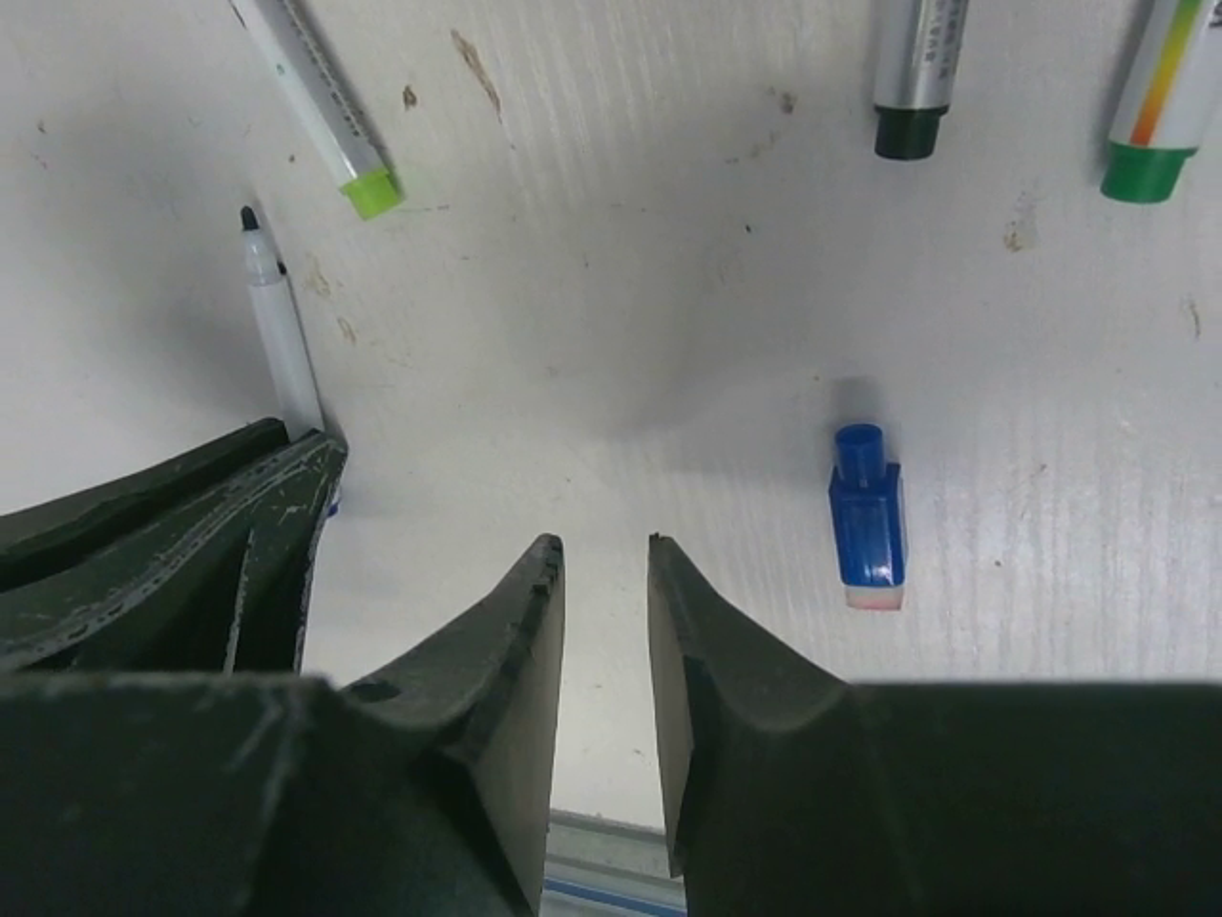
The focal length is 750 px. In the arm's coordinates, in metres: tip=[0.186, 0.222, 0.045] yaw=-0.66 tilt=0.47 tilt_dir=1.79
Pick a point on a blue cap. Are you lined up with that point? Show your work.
Blue cap: at (863, 520)
Spot straight below the gripper: (652, 476)
Error right in the image ~ 0.047 m
Error up in the image ~ 0.008 m (measured parallel to the ground, though from here the point appears below the landing spot)
Image right, in the arm's axes = (cos(yaw), sin(yaw)) = (cos(-0.66), sin(-0.66)) = (0.790, -0.613)
Image up, in the arm's axes = (-sin(yaw), cos(yaw)) = (0.613, 0.790)
Move = error right * image right + error up * image up = 0.047 * (0.790, -0.613) + 0.008 * (0.613, 0.790) = (0.042, -0.022) m
New position = tip + move = (0.186, 0.222) + (0.042, -0.022) = (0.228, 0.200) m
Distance to move = sqrt(0.042**2 + (-0.022)**2) = 0.047 m
Lined up (within 0.02 m)? 0.047 >= 0.02, so no
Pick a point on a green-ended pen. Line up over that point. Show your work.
Green-ended pen: at (1158, 115)
Spot straight below the gripper: (652, 476)
Error right in the image ~ 0.071 m
Error up in the image ~ 0.082 m
Image right, in the arm's axes = (cos(yaw), sin(yaw)) = (cos(-0.66), sin(-0.66)) = (0.790, -0.613)
Image up, in the arm's axes = (-sin(yaw), cos(yaw)) = (0.613, 0.790)
Move = error right * image right + error up * image up = 0.071 * (0.790, -0.613) + 0.082 * (0.613, 0.790) = (0.106, 0.021) m
New position = tip + move = (0.186, 0.222) + (0.106, 0.021) = (0.292, 0.243) m
Distance to move = sqrt(0.106**2 + 0.021**2) = 0.108 m
Lined up to begin with (within 0.02 m)? 0.108 >= 0.02, so no
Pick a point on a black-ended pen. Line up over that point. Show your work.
Black-ended pen: at (911, 67)
Spot straight below the gripper: (652, 476)
Error right in the image ~ 0.039 m
Error up in the image ~ 0.086 m
Image right, in the arm's axes = (cos(yaw), sin(yaw)) = (cos(-0.66), sin(-0.66)) = (0.790, -0.613)
Image up, in the arm's axes = (-sin(yaw), cos(yaw)) = (0.613, 0.790)
Move = error right * image right + error up * image up = 0.039 * (0.790, -0.613) + 0.086 * (0.613, 0.790) = (0.084, 0.044) m
New position = tip + move = (0.186, 0.222) + (0.084, 0.044) = (0.270, 0.266) m
Distance to move = sqrt(0.084**2 + 0.044**2) = 0.095 m
Lined up to begin with (within 0.02 m)? 0.095 >= 0.02, so no
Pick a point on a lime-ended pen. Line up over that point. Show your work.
Lime-ended pen: at (316, 96)
Spot straight below the gripper: (652, 476)
Error right in the image ~ -0.066 m
Error up in the image ~ 0.078 m
Image right, in the arm's axes = (cos(yaw), sin(yaw)) = (cos(-0.66), sin(-0.66)) = (0.790, -0.613)
Image up, in the arm's axes = (-sin(yaw), cos(yaw)) = (0.613, 0.790)
Move = error right * image right + error up * image up = -0.066 * (0.790, -0.613) + 0.078 * (0.613, 0.790) = (-0.004, 0.102) m
New position = tip + move = (0.186, 0.222) + (-0.004, 0.102) = (0.182, 0.324) m
Distance to move = sqrt((-0.004)**2 + 0.102**2) = 0.102 m
Lined up to begin with (within 0.02 m)? 0.102 >= 0.02, so no
